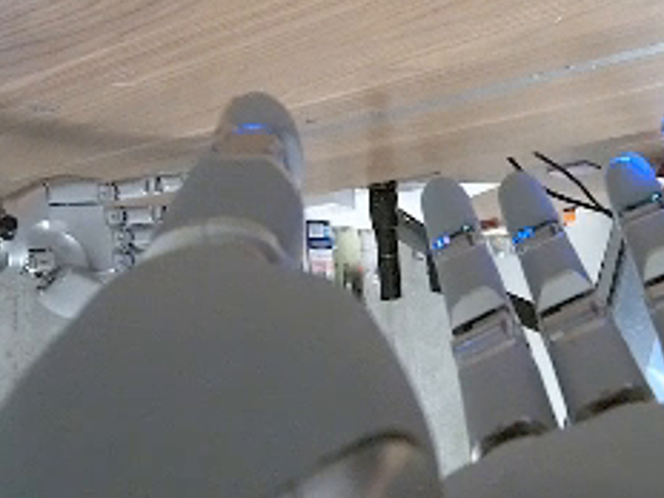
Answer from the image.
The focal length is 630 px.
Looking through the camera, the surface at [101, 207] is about 26 inches away.
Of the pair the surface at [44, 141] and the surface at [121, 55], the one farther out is the surface at [44, 141].
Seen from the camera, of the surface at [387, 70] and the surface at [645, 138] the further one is the surface at [645, 138].
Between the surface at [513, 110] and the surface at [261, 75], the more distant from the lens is the surface at [513, 110].
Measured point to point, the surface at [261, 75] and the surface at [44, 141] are 11 inches apart.
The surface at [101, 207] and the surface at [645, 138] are 26 inches apart.
